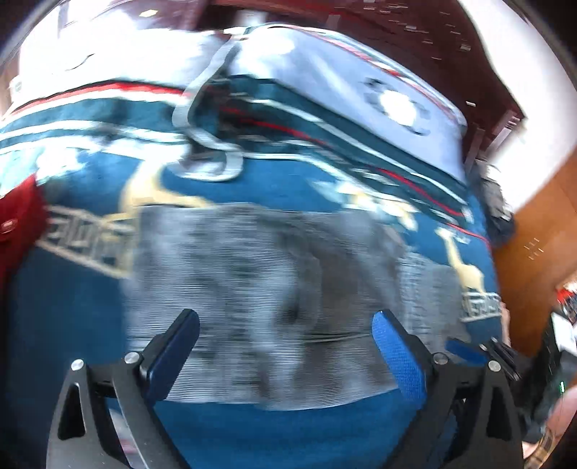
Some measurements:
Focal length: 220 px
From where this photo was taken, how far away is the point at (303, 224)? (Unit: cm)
I'd say 23.6 centimetres.

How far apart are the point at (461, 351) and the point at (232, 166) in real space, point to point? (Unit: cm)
~38.1 centimetres

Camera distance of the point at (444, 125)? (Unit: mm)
Depth: 410 millimetres.

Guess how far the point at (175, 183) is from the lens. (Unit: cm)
26.0 centimetres, roughly.

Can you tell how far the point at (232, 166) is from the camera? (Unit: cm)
Estimated at 29.7 centimetres.

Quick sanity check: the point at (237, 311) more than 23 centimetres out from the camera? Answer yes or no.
no

